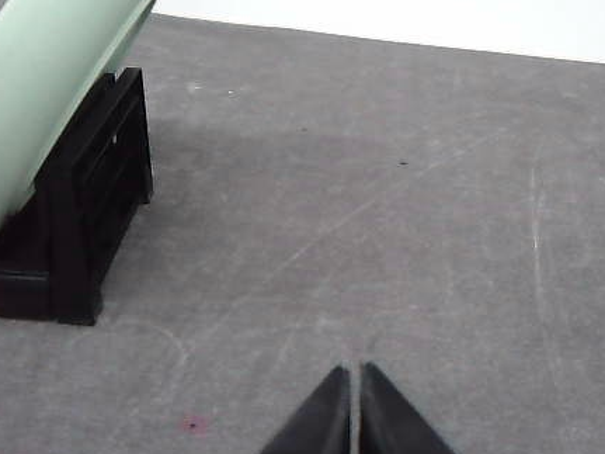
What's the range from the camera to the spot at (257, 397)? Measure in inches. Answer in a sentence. From the lens, the spot at (257, 397) is about 10.4 in away.
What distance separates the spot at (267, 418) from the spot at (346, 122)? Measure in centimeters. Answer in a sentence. As the crow flies, the spot at (267, 418) to the spot at (346, 122) is 29.4 cm.
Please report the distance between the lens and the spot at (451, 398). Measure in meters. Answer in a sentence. The depth of the spot at (451, 398) is 0.269 m.
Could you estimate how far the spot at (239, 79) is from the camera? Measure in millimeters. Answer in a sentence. Seen from the camera, the spot at (239, 79) lies at a depth of 560 mm.
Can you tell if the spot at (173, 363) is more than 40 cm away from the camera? No
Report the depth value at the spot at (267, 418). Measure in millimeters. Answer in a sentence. The estimated depth of the spot at (267, 418) from the camera is 256 mm.
